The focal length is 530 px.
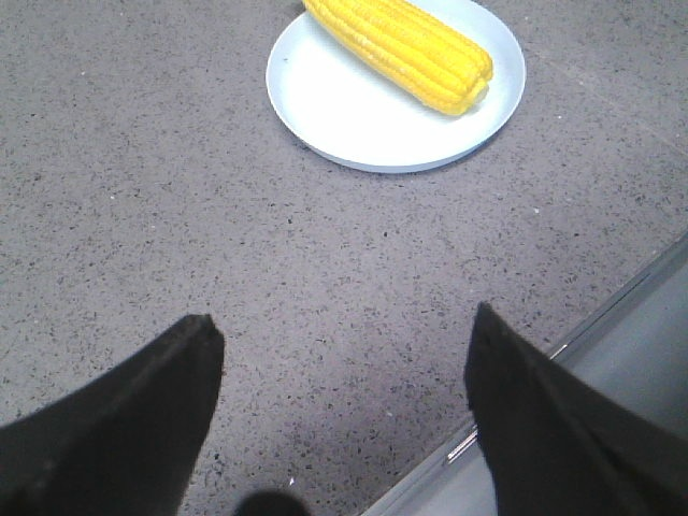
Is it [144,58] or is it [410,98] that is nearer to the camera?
[410,98]

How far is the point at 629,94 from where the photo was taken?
1.235 ft

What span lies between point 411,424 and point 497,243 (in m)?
0.120

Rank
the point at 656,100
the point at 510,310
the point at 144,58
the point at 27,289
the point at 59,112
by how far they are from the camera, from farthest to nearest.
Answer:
the point at 144,58 > the point at 59,112 > the point at 656,100 > the point at 27,289 > the point at 510,310

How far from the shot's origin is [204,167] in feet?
1.192

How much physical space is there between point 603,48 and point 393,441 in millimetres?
328

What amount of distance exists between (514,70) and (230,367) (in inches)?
10.93

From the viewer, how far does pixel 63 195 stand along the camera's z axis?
0.357 metres

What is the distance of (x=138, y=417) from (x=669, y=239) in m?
0.325

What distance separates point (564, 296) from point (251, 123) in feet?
0.785

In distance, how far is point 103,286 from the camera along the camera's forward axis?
0.319m

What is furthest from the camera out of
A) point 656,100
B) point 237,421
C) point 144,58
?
point 144,58

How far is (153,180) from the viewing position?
36.0 cm

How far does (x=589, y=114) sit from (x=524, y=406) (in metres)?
0.330

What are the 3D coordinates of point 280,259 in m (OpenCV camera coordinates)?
(-0.040, 0.016, 0.322)

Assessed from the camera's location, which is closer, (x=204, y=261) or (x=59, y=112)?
(x=204, y=261)

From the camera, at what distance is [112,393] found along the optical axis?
79 mm

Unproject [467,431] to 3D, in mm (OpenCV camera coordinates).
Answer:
(61, 99, 265)

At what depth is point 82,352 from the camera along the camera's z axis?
29.8cm

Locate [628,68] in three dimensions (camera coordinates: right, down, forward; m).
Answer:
(0.208, -0.122, 0.390)

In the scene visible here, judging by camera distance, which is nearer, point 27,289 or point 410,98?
point 27,289

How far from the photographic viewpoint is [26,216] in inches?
13.77

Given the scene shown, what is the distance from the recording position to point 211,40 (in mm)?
433
